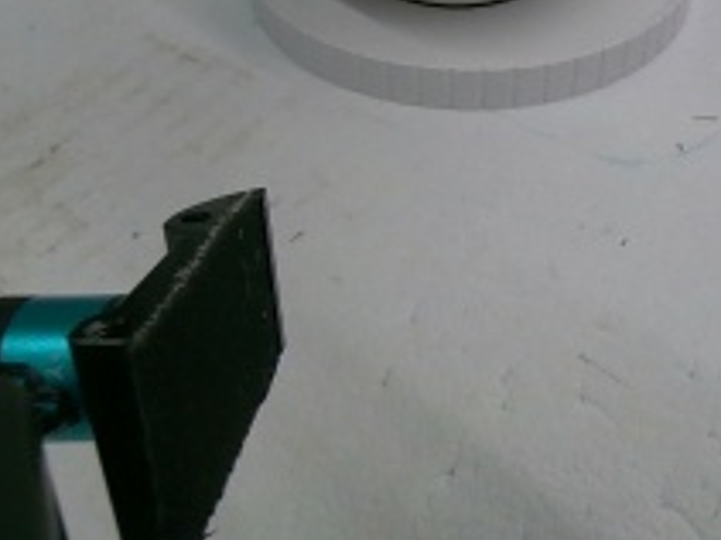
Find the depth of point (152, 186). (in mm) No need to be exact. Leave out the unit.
224

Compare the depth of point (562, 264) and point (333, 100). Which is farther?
point (333, 100)

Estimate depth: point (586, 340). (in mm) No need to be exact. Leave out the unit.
176

